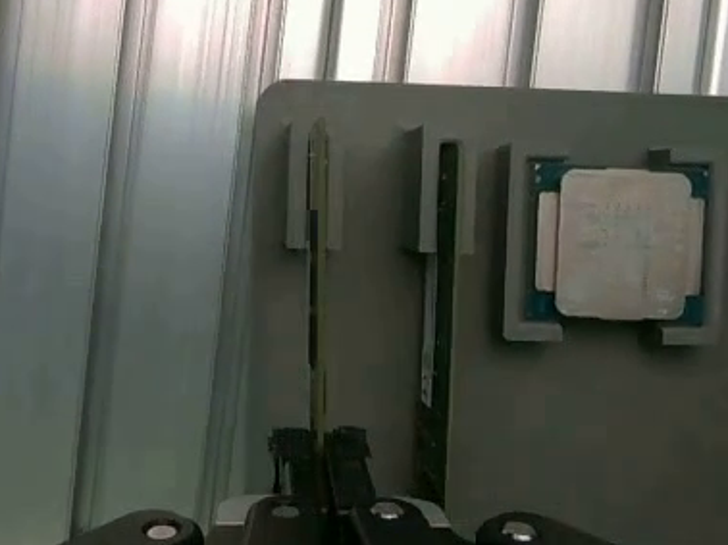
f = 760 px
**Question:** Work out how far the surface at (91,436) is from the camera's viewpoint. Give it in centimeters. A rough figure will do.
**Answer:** I'd say 23 cm.

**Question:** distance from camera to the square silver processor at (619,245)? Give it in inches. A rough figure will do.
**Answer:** Around 9 in.

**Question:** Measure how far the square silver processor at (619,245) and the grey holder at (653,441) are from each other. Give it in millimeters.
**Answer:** Looks like 65 mm.

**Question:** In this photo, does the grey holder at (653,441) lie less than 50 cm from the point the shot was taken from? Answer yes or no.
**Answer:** Yes.

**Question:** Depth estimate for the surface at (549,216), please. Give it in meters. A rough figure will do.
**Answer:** The camera is 0.23 m from the surface at (549,216).

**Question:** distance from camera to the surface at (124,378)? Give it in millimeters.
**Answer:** The depth is 230 mm.

